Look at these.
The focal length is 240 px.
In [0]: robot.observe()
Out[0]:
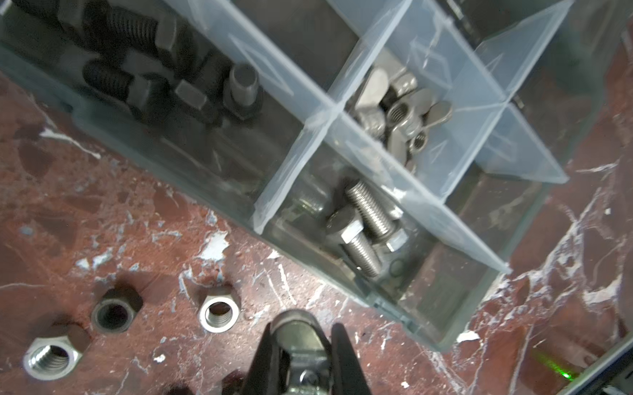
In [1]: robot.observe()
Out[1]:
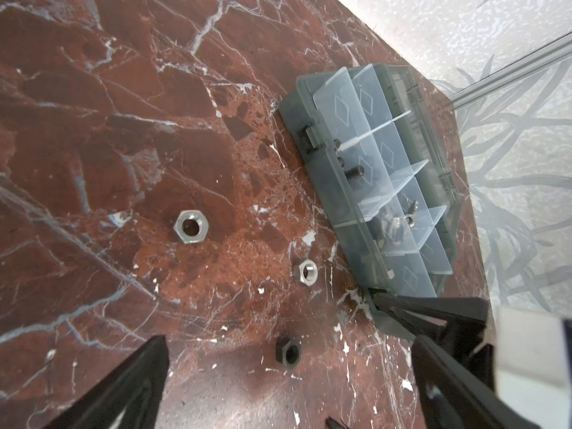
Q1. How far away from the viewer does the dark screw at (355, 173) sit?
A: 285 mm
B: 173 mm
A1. A

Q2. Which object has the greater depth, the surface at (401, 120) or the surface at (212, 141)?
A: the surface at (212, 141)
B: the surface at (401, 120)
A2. B

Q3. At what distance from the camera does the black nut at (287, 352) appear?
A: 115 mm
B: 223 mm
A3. B

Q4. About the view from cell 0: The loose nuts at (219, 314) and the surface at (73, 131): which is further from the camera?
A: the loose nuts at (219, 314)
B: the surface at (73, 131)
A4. A

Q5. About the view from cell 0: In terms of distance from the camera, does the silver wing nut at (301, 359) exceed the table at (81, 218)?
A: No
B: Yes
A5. A

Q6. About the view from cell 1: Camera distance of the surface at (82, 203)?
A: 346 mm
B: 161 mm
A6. B

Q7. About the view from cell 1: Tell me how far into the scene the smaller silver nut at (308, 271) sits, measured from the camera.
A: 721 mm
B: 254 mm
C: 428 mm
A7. B

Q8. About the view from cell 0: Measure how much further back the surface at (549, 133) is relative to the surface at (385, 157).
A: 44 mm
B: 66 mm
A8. B

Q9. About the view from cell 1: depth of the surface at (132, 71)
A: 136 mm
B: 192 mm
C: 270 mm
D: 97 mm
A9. B

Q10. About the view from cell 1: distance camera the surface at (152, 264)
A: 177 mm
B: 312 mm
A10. A

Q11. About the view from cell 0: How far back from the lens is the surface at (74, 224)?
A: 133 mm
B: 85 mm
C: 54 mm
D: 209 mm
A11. A

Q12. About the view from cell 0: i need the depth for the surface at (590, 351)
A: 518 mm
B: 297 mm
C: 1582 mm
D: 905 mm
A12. B

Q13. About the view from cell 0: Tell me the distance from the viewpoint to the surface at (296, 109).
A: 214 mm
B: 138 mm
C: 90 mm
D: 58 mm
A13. B

